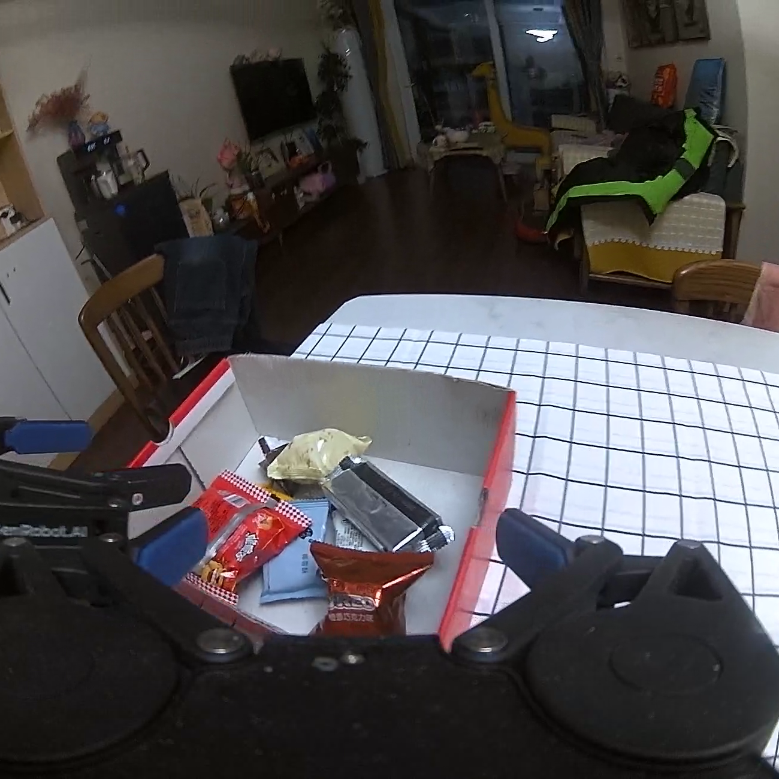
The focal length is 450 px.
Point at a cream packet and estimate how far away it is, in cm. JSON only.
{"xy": [319, 456], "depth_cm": 36.7}
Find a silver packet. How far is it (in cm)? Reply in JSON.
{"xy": [382, 510], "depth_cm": 32.3}
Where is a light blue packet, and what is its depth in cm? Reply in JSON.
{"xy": [298, 567], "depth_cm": 32.6}
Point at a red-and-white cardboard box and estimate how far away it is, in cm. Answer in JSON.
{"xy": [364, 396], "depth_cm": 38.6}
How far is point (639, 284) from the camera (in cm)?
162.7
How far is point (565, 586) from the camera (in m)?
0.070
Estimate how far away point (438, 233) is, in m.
2.628
